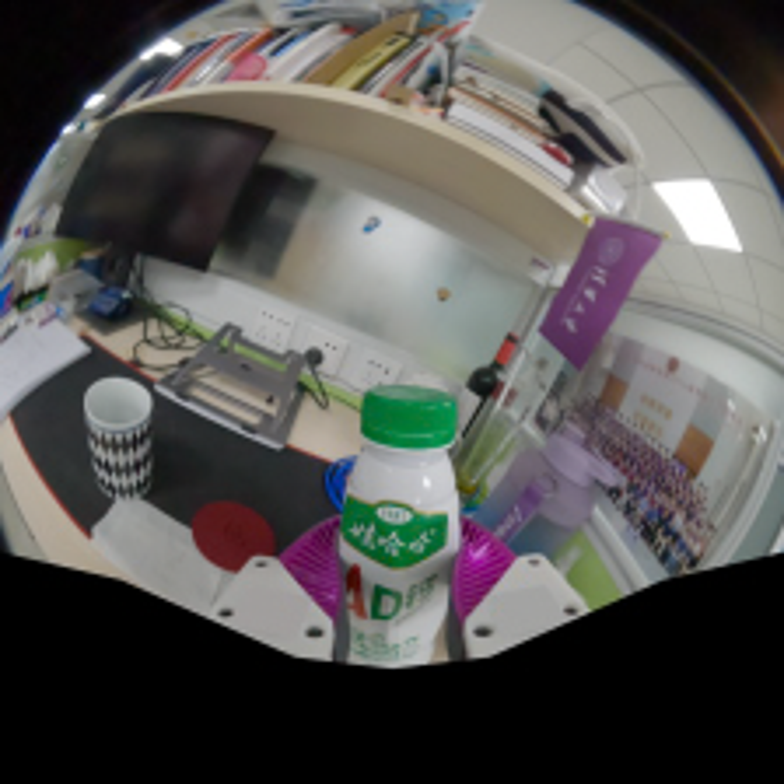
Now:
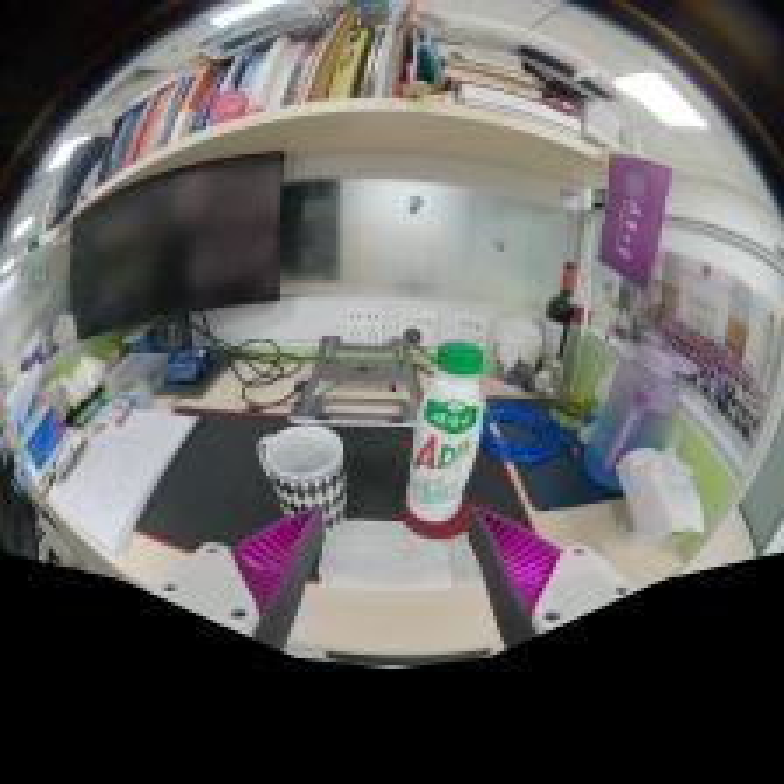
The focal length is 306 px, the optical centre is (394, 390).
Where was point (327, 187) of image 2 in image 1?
[298, 180]
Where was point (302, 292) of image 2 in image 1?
[231, 273]
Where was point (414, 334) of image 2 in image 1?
[316, 355]
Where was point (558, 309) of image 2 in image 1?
[480, 380]
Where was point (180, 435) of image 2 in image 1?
[69, 356]
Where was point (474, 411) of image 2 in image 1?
moved
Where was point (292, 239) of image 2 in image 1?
[245, 219]
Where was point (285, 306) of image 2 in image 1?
[211, 281]
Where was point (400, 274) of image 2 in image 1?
[328, 290]
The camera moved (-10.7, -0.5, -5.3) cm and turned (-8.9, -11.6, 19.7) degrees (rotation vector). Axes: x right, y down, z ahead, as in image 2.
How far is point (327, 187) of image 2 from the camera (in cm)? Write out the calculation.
Same point in image 1: (298, 180)
Lens distortion: too large to triangulate
Depth by eye ~ 52.8 cm
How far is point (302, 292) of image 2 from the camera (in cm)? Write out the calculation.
Same point in image 1: (231, 273)
Lens distortion: too large to triangulate
Depth by eye ~ 64.7 cm
